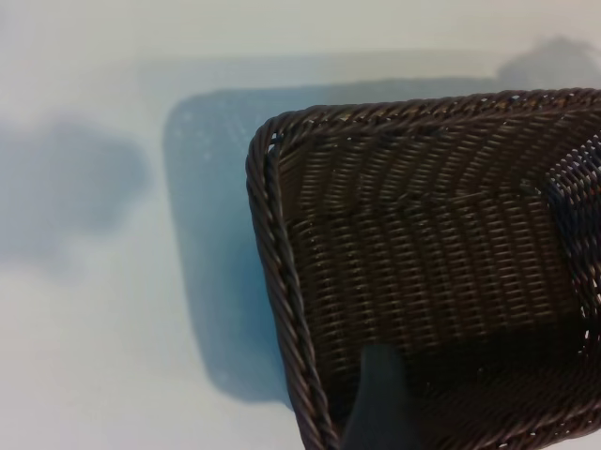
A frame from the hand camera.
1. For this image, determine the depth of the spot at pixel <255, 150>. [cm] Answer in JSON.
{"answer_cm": 21.7}
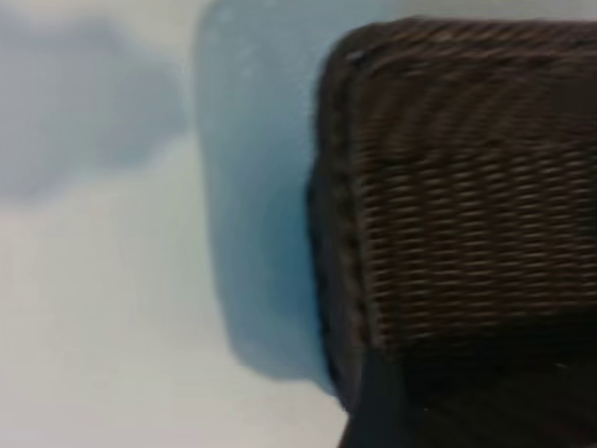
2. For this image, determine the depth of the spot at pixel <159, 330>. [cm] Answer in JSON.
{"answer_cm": 20.0}
